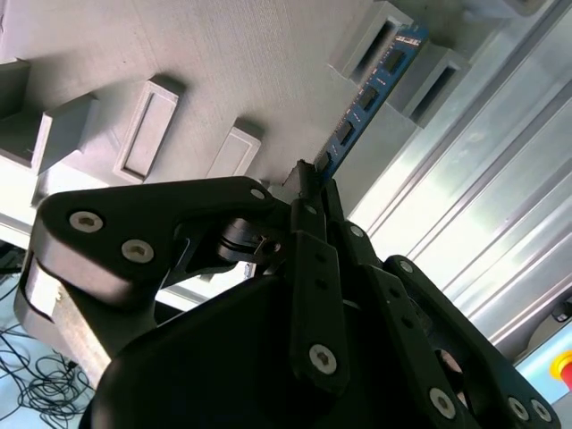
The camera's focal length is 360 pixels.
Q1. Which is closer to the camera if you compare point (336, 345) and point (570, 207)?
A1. That would be point (336, 345).

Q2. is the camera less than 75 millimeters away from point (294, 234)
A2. no

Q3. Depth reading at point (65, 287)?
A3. It's about 72 millimeters away.

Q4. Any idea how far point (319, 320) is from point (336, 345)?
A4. I'd say 6 millimeters.

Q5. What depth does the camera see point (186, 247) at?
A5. The depth is 100 millimeters.

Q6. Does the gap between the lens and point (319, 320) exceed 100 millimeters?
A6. no

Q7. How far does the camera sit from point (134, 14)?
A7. 167 millimeters.

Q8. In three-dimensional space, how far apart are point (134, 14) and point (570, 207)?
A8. Somewhere around 284 millimeters.

